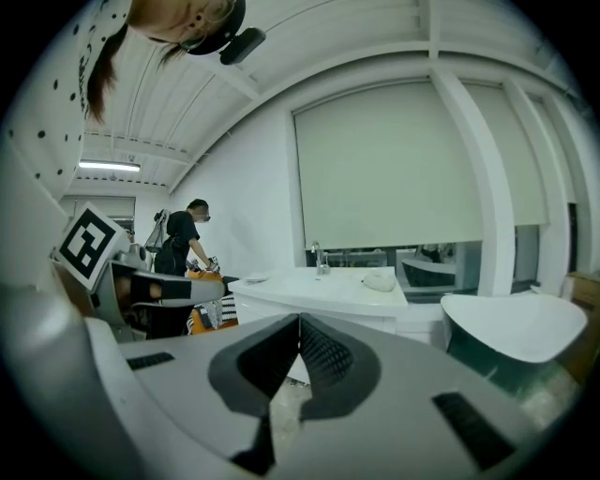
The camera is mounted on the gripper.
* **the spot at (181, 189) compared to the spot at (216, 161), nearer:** the spot at (216, 161)
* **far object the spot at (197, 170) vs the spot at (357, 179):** the spot at (197, 170)
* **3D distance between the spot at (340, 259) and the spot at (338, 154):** 1.22 m
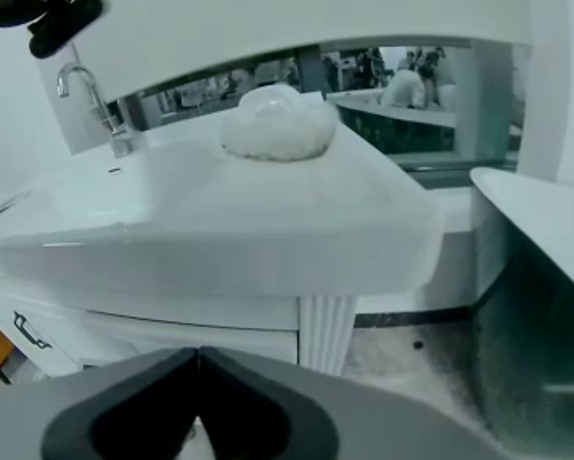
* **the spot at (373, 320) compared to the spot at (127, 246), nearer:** the spot at (127, 246)
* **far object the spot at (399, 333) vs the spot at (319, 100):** the spot at (399, 333)
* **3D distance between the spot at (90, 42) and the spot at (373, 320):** 1.42 m
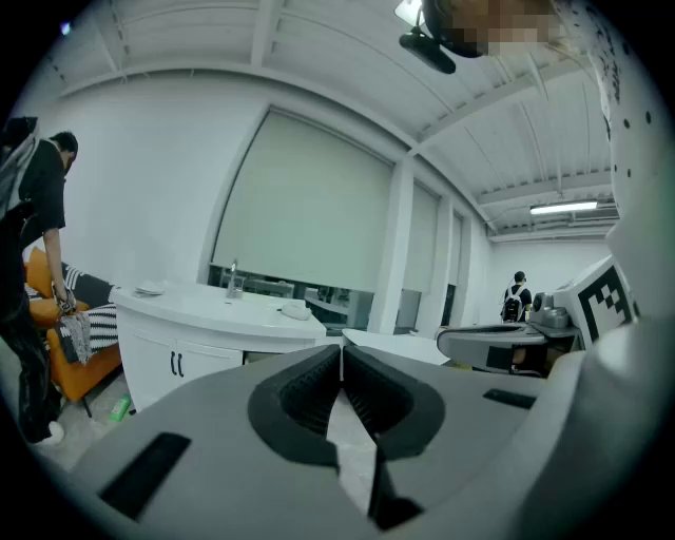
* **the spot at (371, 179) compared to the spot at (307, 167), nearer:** the spot at (307, 167)
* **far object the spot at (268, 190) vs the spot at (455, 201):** the spot at (455, 201)
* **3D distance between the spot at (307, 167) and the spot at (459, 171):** 2.24 m
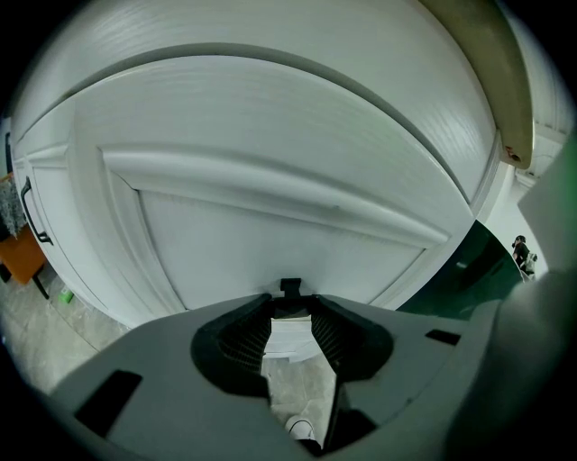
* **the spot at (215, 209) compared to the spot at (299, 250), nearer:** the spot at (215, 209)
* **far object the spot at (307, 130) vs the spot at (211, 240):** the spot at (211, 240)
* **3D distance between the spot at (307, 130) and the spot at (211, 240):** 0.08 m
